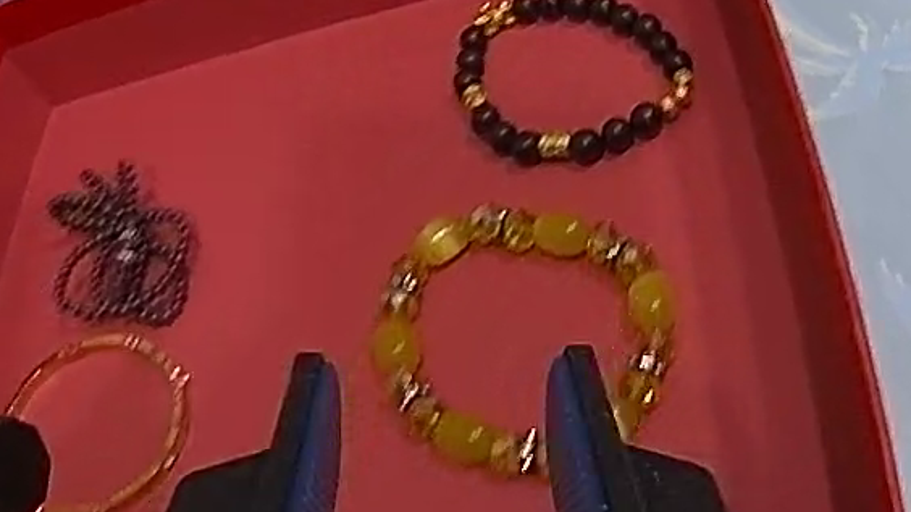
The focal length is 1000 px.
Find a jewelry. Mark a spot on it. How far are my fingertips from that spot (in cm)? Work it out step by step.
Where the fingertips would meet: at (446, 416), depth ≈ 12.9 cm
Jewelry: at (554, 5), depth ≈ 27.8 cm
Forward = object depth - fingertip depth = 27.8 - 12.9 = 14.9 cm
Right of the fingertips ≈ 3.2 cm
Down from the fingertips ≈ -7.4 cm
Straight-line distance = √(forward² + right² + down²) = √(14.9² + 3.2² + (-7.4)²) = 16.9 cm
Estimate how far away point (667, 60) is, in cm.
25.1
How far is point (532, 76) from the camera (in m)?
0.270
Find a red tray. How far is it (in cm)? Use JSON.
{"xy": [267, 63], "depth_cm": 31.3}
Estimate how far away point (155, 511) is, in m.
0.223
